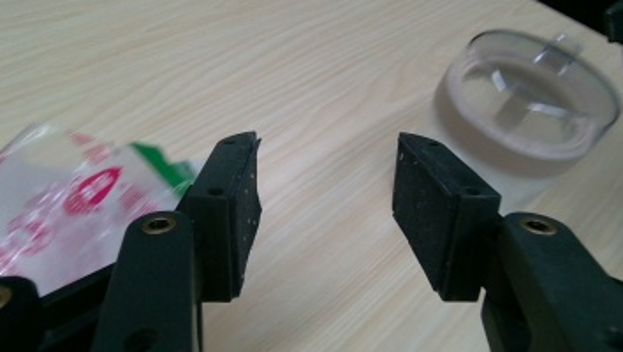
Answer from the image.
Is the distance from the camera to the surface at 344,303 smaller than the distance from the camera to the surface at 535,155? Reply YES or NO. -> NO
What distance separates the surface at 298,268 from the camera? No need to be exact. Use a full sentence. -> Relative to the camera, the surface at 298,268 sits at a depth of 9 in.
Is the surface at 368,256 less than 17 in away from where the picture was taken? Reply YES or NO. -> YES
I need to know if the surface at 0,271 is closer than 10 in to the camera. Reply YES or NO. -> YES
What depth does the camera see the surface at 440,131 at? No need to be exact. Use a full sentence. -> The distance between the lens and the surface at 440,131 is 8 in.
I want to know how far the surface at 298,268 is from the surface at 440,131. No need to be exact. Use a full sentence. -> A string stretched from the surface at 298,268 to the surface at 440,131 would measure 4 in.
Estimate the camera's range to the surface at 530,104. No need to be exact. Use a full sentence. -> The camera sees the surface at 530,104 at a depth of 8 in.
